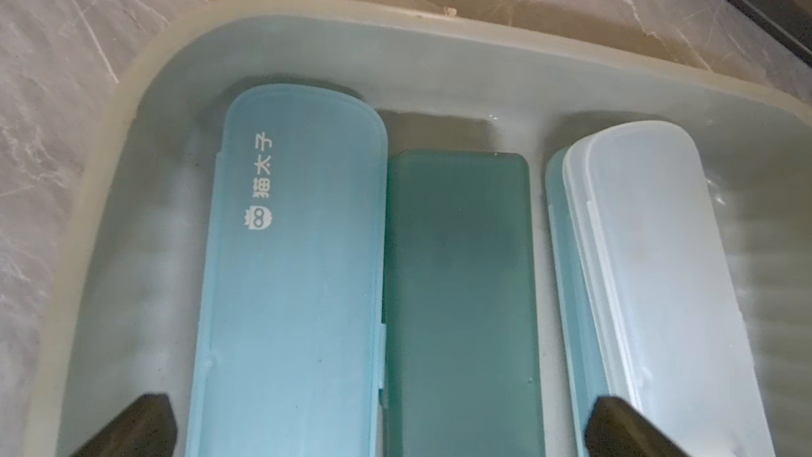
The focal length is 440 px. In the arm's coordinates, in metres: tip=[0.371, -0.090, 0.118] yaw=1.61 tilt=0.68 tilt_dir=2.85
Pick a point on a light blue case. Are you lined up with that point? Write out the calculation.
Light blue case: pixel (288, 354)
Where the gripper would land if lowered straight down: (316, 343)
Offset right in the picture ≈ -0.011 m
Offset up in the picture ≈ -0.005 m
Picture right, in the arm's axes = (cos(yaw), sin(yaw)) = (cos(1.61), sin(1.61)) = (-0.039, 0.999)
Picture up, in the arm's axes = (-sin(yaw), cos(yaw)) = (-0.999, -0.039)
Move = offset right × picture right + offset up × picture up = -0.011 × (-0.039, 0.999) + (-0.005) × (-0.999, -0.039) = (0.005, -0.011) m
Target = tip + move = (0.371, -0.090) + (0.005, -0.011) = (0.376, -0.101) m
Distance to move = √(0.005² + (-0.011)²) = 0.012 m
Lined up (within 0.02 m)? 0.012 < 0.02, so yes
